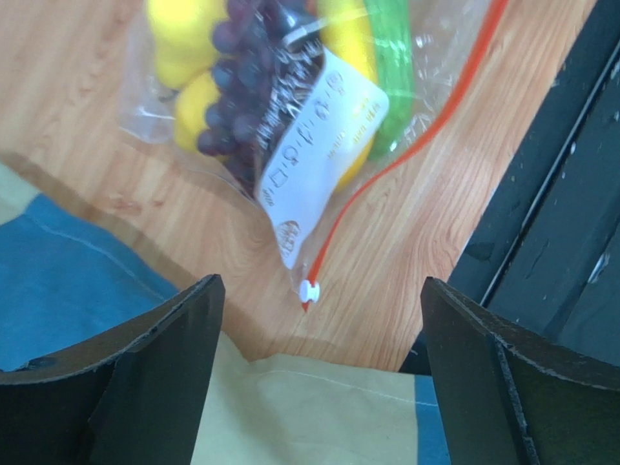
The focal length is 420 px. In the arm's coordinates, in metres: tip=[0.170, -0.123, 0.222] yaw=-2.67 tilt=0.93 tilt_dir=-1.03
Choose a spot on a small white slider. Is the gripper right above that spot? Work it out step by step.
Small white slider: at (310, 288)
Spot straight below the gripper: (346, 272)
Offset right in the image ≈ -0.022 m
Offset up in the image ≈ -0.009 m
Image right, in the arm's axes = (cos(yaw), sin(yaw)) = (cos(-2.67), sin(-2.67)) = (-0.891, -0.454)
Image up, in the arm's axes = (-sin(yaw), cos(yaw)) = (0.454, -0.891)
Move = offset right · image right + offset up · image up = -0.022 · (-0.891, -0.454) + (-0.009) · (0.454, -0.891) = (0.016, 0.018) m
New position = tip + move = (0.170, -0.123) + (0.016, 0.018) = (0.186, -0.105) m
Distance to move = √(0.016² + 0.018²) = 0.024 m
Lined up (within 0.02 m)? 0.024 ≥ 0.02, so no
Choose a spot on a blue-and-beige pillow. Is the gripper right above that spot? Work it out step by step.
Blue-and-beige pillow: at (22, 291)
Spot straight below the gripper: (346, 272)
Offset right in the image ≈ -0.209 m
Offset up in the image ≈ -0.014 m
Image right, in the arm's axes = (cos(yaw), sin(yaw)) = (cos(-2.67), sin(-2.67)) = (-0.891, -0.454)
Image up, in the arm's axes = (-sin(yaw), cos(yaw)) = (0.454, -0.891)
Move = offset right · image right + offset up · image up = -0.209 · (-0.891, -0.454) + (-0.014) · (0.454, -0.891) = (0.180, 0.107) m
New position = tip + move = (0.170, -0.123) + (0.180, 0.107) = (0.350, -0.016) m
Distance to move = √(0.180² + 0.107²) = 0.209 m
Lined up (within 0.02 m)? 0.209 ≥ 0.02, so no
